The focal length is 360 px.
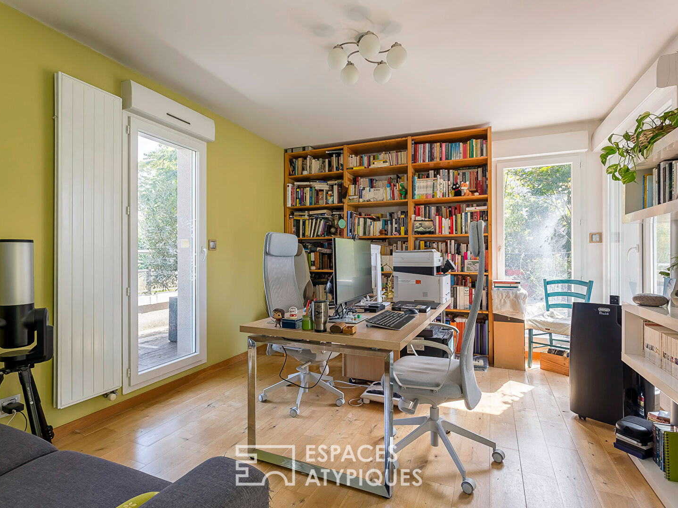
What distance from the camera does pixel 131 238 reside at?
8.93ft

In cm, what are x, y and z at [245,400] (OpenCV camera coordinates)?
(-75, 117, 288)

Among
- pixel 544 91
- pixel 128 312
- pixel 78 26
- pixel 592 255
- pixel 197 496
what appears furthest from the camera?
pixel 592 255

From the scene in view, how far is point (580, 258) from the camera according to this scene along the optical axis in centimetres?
414

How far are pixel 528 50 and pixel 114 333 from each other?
3583 mm

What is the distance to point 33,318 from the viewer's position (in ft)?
6.24

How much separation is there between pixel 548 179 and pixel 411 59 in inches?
98.8

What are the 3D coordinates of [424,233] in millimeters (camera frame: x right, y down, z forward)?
(1013, -244, 4366)

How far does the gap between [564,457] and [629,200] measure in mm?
1504

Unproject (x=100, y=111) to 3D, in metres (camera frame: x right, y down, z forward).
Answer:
(-1.65, -0.99, 2.47)

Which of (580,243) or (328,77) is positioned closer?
(328,77)

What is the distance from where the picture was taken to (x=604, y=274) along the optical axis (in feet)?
13.0

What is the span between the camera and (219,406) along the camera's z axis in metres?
2.77

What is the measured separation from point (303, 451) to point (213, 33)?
267cm

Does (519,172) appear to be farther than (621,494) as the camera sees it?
Yes

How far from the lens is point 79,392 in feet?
7.62

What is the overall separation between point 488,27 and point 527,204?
2531 millimetres

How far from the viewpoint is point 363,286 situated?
8.44 feet

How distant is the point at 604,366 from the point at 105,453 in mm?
3165

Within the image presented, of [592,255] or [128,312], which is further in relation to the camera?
[592,255]

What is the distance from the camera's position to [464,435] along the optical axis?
2016mm

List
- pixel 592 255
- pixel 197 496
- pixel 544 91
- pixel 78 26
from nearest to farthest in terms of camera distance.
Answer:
pixel 197 496 → pixel 78 26 → pixel 544 91 → pixel 592 255

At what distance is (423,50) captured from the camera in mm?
2606
